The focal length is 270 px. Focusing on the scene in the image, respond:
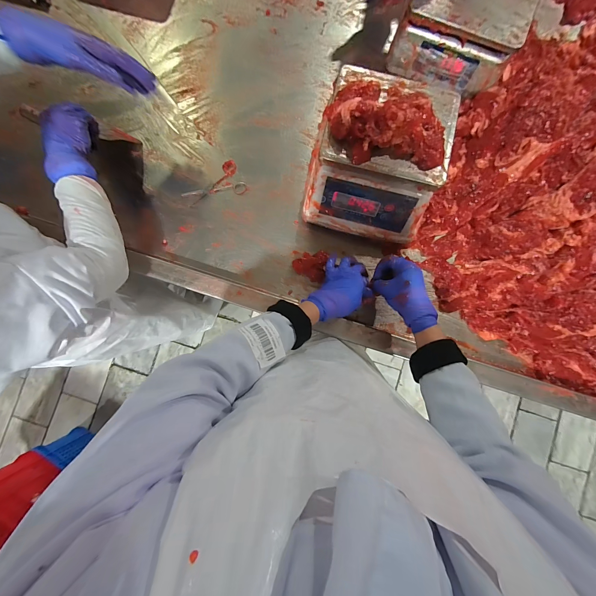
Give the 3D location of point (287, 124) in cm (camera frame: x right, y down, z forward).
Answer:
(-2.3, -38.7, 60.0)

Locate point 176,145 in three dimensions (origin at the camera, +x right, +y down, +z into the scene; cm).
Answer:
(-26.6, -33.5, 59.2)

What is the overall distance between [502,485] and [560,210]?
20.58 inches

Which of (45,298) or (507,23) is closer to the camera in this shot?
(45,298)

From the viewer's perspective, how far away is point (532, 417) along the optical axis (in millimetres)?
1385

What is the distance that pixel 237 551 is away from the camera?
0.430ft

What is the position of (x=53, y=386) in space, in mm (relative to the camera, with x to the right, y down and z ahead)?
(-1257, 457, 1387)

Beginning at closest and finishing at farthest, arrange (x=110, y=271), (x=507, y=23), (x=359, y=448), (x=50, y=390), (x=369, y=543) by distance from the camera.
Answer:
(x=369, y=543), (x=359, y=448), (x=110, y=271), (x=507, y=23), (x=50, y=390)

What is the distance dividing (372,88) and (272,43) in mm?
348

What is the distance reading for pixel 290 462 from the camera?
6.75 inches

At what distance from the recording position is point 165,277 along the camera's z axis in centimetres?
52.6

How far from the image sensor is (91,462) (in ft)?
0.645

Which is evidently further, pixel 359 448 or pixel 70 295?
pixel 70 295

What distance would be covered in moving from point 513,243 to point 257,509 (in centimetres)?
63.9

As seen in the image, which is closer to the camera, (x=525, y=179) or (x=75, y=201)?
(x=75, y=201)

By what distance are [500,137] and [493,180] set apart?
8.4 centimetres

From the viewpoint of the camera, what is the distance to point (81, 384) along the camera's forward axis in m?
1.354

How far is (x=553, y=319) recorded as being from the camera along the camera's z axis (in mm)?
531

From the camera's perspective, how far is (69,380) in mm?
1381

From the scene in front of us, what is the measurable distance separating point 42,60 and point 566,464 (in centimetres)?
222.2

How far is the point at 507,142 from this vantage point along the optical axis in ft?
1.759

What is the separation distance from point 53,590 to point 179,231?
1.802ft

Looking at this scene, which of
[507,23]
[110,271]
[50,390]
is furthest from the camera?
[50,390]
